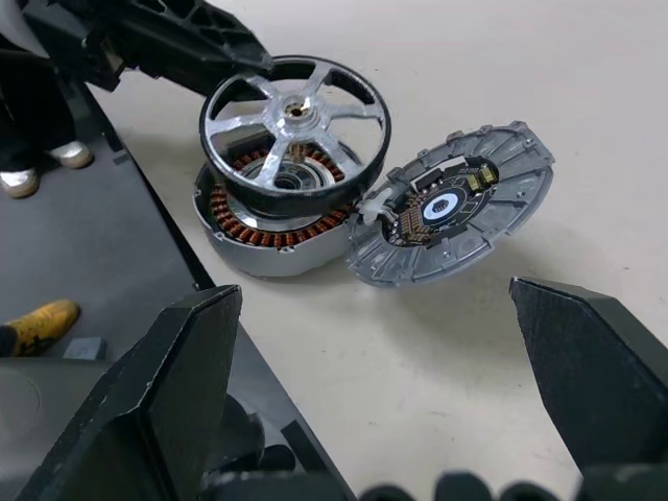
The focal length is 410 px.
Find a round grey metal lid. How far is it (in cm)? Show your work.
Location: (434, 219)
Opposite edges: (350, 268), (544, 146)
Span in pixels = √((544 - 350)² + (268 - 146)²) = 229 px
Real span ≈ 8.6 cm
Distance from the camera = focal length × real span / span in pixels = 410 × 8.6 / 229 = 15.4 cm
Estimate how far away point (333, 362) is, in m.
0.188
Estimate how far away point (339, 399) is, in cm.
17.8
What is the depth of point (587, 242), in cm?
22.3
